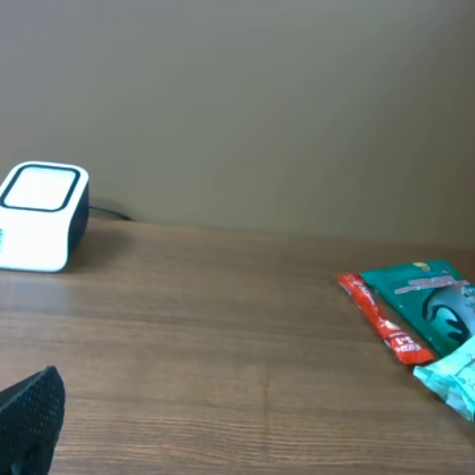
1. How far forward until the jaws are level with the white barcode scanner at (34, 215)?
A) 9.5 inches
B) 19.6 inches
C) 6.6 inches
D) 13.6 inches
D
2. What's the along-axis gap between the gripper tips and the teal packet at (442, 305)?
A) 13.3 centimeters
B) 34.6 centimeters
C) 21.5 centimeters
B
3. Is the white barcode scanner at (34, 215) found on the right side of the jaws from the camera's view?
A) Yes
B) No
B
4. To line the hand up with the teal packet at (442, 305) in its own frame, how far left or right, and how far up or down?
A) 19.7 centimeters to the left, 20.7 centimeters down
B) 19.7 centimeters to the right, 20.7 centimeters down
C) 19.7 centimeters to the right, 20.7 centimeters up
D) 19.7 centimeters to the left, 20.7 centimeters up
B
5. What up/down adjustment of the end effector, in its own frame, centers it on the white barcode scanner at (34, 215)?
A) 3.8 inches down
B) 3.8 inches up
A
